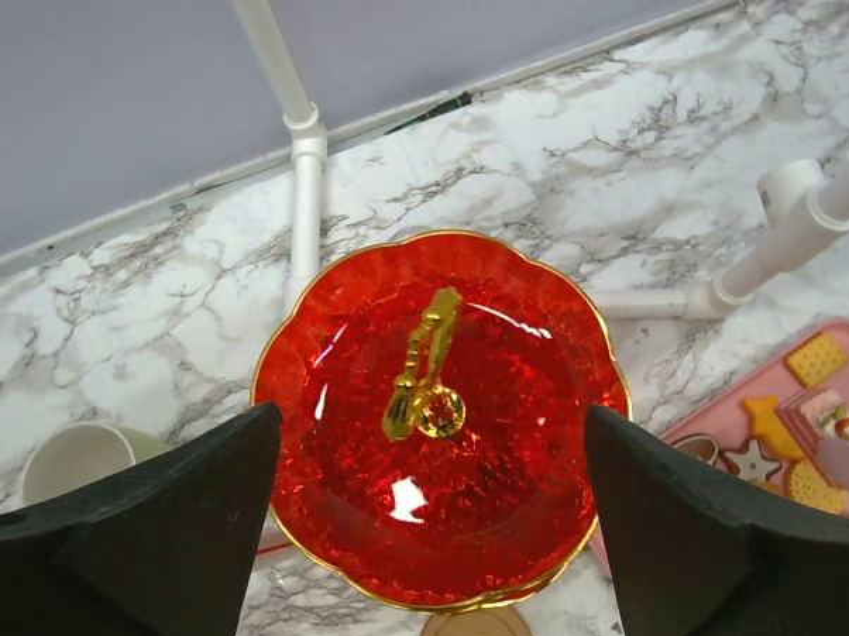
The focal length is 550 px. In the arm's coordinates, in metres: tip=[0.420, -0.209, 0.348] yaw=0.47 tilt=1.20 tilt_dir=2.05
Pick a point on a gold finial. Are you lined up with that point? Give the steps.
Gold finial: pixel (437, 409)
Where the gripper would land, going straight down: (446, 460)
Error right in the picture ≈ -0.003 m
Error up in the picture ≈ 0.022 m
Picture right, in the arm's axes = (cos(yaw), sin(yaw)) = (cos(0.47), sin(0.47)) = (0.892, 0.453)
Picture up, in the arm's axes = (-sin(yaw), cos(yaw)) = (-0.453, 0.892)
Move = error right · picture right + error up · picture up = -0.003 · (0.892, 0.453) + 0.022 · (-0.453, 0.892) = (-0.013, 0.018) m
New position = tip + move = (0.420, -0.209) + (-0.013, 0.018) = (0.407, -0.191) m
Length of the move = √((-0.013)² + 0.018²) = 0.022 m
Lined up (within 0.02 m)? 0.022 ≥ 0.02, so no
